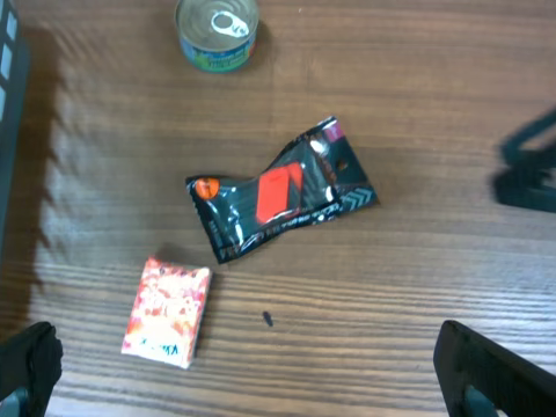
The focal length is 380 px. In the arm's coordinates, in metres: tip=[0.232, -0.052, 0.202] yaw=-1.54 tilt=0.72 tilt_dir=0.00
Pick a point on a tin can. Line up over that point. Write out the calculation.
Tin can: pixel (216, 22)
Spot straight below the gripper: (239, 320)
Offset right in the picture: about -0.025 m
Offset up in the picture: about 0.256 m
Picture right, in the arm's axes = (cos(yaw), sin(yaw)) = (cos(-1.54), sin(-1.54)) = (0.031, -1.000)
Picture up, in the arm's axes = (-sin(yaw), cos(yaw)) = (1.000, 0.031)
Move = offset right * picture right + offset up * picture up = -0.025 * (0.031, -1.000) + 0.256 * (1.000, 0.031) = (0.255, 0.033) m
Target = tip + move = (0.232, -0.052) + (0.255, 0.033) = (0.487, -0.019) m
Length of the move = sqrt(0.255^2 + 0.033^2) = 0.257 m
Lined up to begin with (within 0.02 m)? 0.257 >= 0.02, so no
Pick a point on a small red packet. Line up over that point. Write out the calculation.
Small red packet: pixel (161, 334)
Spot straight below the gripper: (239, 320)
Offset right in the picture: about -0.056 m
Offset up in the picture: about -0.010 m
Picture right, in the arm's axes = (cos(yaw), sin(yaw)) = (cos(-1.54), sin(-1.54)) = (0.031, -1.000)
Picture up, in the arm's axes = (-sin(yaw), cos(yaw)) = (1.000, 0.031)
Move = offset right * picture right + offset up * picture up = -0.056 * (0.031, -1.000) + (-0.010) * (1.000, 0.031) = (-0.012, 0.056) m
Target = tip + move = (0.232, -0.052) + (-0.012, 0.056) = (0.220, 0.004) m
Length of the move = sqrt((-0.012)^2 + 0.056^2) = 0.057 m
Lined up to begin with (within 0.02 m)? 0.057 >= 0.02, so no
